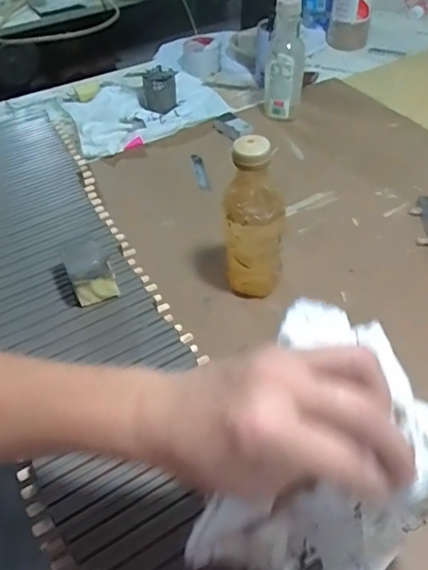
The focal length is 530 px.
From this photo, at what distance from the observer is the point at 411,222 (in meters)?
0.752

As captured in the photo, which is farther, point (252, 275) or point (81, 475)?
point (252, 275)

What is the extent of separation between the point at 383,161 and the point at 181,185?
0.327m

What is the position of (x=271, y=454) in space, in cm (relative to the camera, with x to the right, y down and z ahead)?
(2.5, 7.3, 23.5)

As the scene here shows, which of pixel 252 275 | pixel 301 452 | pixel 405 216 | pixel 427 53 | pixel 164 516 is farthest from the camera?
pixel 427 53

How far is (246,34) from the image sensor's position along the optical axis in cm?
113.5

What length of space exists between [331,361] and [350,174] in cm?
63.9

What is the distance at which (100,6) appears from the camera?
50.06 inches

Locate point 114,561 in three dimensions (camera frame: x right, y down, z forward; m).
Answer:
(-0.067, 0.186, 0.367)

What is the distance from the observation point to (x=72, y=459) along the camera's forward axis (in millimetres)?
413

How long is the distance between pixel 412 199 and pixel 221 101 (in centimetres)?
41.9

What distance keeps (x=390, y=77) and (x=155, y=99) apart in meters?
0.469

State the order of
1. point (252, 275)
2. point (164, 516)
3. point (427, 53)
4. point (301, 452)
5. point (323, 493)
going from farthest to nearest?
point (427, 53)
point (252, 275)
point (164, 516)
point (323, 493)
point (301, 452)

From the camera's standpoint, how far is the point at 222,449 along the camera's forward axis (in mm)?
240

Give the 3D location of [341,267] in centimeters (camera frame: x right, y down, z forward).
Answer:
(17.0, -2.4, 70.8)

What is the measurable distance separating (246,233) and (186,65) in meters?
0.659

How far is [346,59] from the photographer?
1.149 m

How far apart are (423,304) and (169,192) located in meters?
0.412

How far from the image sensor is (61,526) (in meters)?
0.381

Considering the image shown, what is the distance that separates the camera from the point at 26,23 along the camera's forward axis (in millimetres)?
1226

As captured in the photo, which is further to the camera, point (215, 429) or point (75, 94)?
point (75, 94)

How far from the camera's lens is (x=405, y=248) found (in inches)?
28.46
